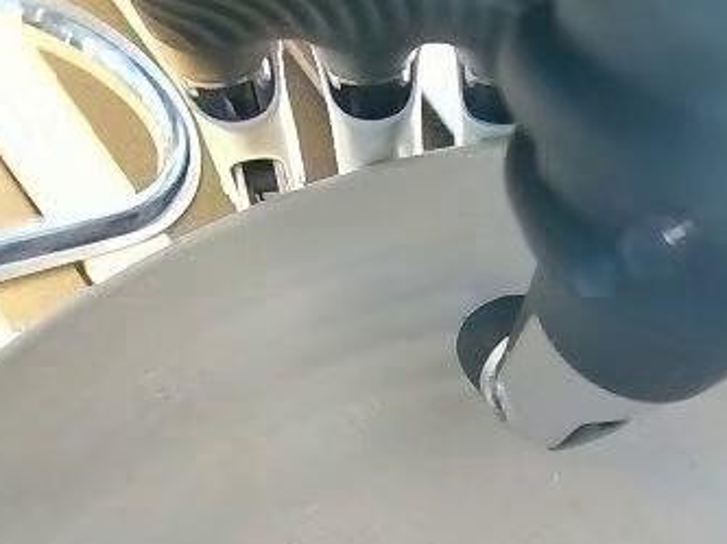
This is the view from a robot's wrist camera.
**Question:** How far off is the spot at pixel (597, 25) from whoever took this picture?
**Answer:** roughly 3.7 cm

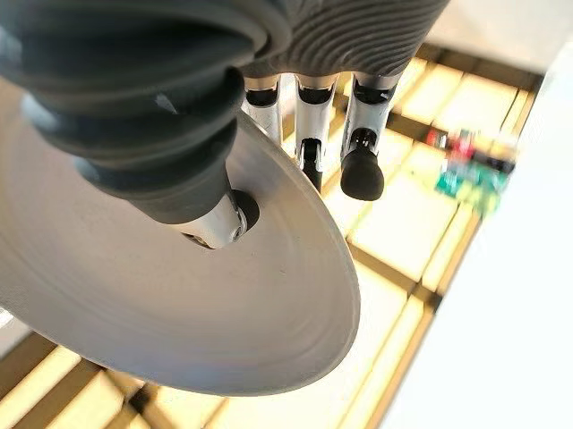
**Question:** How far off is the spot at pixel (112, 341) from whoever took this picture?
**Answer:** roughly 20.4 cm

